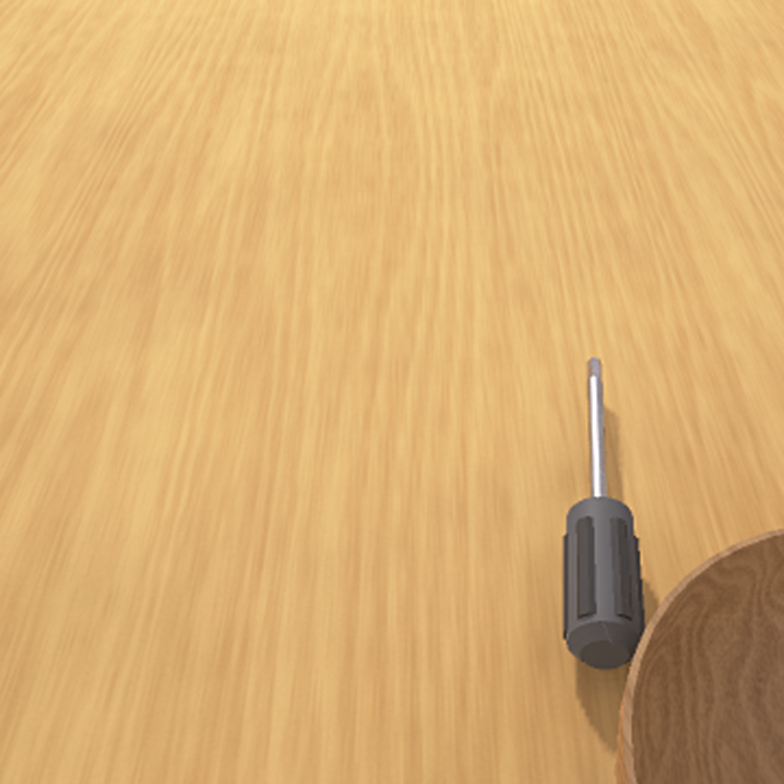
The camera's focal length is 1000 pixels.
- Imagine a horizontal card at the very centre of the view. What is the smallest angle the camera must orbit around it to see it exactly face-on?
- Approx. 49 degrees.
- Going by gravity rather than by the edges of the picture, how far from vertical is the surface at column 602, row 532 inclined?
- Approx. 83 degrees.
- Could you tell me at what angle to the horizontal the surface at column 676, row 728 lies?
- Approx. 45 degrees.
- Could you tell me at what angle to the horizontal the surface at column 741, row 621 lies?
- Approx. 60 degrees.
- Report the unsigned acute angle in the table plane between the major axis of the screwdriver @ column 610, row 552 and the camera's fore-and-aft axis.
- Approx. 6 degrees.
